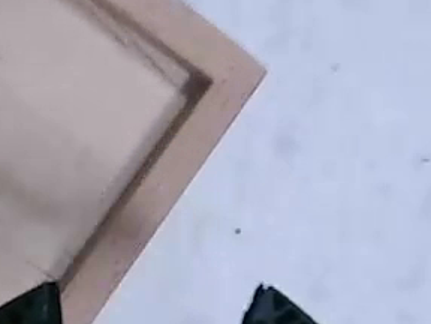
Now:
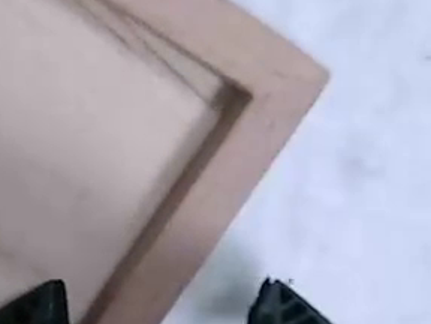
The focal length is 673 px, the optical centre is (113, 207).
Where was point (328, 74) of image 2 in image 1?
[265, 70]
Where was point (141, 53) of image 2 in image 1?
[133, 50]
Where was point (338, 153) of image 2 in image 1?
[271, 133]
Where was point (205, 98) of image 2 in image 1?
[177, 86]
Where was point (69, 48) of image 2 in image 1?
[81, 43]
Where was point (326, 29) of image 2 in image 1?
[263, 43]
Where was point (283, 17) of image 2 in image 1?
[233, 32]
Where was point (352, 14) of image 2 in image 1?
[281, 34]
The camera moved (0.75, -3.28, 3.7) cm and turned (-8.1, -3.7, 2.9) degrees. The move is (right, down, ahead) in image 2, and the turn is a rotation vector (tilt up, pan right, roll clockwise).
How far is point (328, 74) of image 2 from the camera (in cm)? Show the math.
Same point in image 1: (265, 70)
Lens distortion: small
Without the rotation = (265, 70) rotated by (8.1, 3.7, -2.9) degrees = (309, -45)
Parallax in y = -45 - 74 = -119 px
Pixels from centre = -45 - 207 = -252 px
Depth = (focal length * move down - pixels from centre * move ahead) / parallax = (673 * (-3.28) - (-252) * 3.7) / (-119) = (-2207.44 - (-932.4)) / (-119) = -1275.04 / (-119) = 10.7 cm
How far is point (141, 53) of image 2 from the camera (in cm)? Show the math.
Same point in image 1: (133, 50)
Lens distortion: small
Without the rotation = (133, 50) rotated by (8.1, 3.7, -2.9) degrees = (168, -57)
Parallax in y = -57 - 53 = -110 px
Pixels from centre = -57 - 207 = -264 px
Depth = (focal length * move down - pixels from centre * move ahead) / parallax = (673 * (-3.28) - (-264) * 3.7) / (-110) = (-2207.44 - (-976.8)) / (-110) = -1230.64 / (-110) = 11.2 cm
